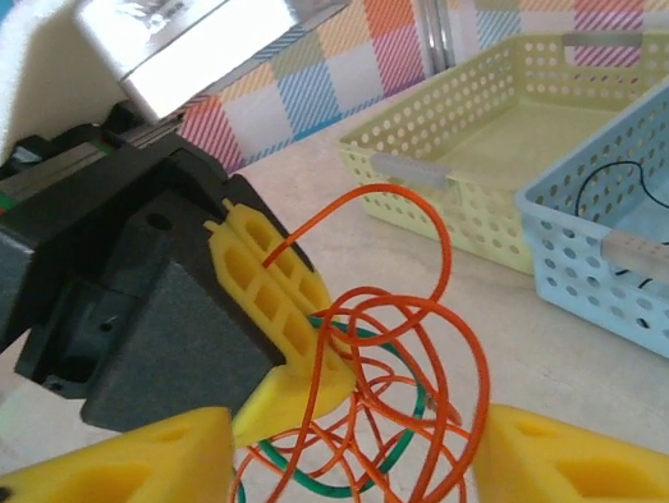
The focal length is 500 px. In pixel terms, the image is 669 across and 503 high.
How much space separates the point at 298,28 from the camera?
86mm

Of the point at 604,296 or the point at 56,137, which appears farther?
the point at 604,296

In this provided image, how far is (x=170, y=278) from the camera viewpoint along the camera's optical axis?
10.7 centimetres

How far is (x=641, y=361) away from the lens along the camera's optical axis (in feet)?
0.930

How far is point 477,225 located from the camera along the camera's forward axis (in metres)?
0.373

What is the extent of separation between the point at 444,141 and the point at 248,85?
1.045ft

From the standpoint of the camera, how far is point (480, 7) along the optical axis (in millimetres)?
726

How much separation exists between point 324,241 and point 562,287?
0.752ft

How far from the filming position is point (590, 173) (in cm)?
33.7

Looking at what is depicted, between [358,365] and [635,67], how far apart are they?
0.494m

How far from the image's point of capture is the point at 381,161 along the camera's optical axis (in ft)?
1.310

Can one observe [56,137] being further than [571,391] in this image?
No

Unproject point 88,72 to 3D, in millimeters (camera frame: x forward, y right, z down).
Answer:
(106, -52, -38)

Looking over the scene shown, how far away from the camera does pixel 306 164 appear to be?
643 millimetres

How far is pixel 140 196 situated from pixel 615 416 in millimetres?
262

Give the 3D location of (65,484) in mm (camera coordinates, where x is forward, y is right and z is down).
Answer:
(68, -36, 31)

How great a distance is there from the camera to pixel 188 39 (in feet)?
0.283

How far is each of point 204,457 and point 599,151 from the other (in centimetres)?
33.9

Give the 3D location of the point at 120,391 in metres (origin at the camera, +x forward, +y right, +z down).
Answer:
(0.123, -0.052, 0.034)

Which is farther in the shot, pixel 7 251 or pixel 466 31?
pixel 466 31

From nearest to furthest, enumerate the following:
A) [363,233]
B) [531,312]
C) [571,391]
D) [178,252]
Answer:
[178,252], [571,391], [531,312], [363,233]

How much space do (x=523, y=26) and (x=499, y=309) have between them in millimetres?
502

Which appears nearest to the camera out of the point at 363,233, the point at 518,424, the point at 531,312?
the point at 518,424
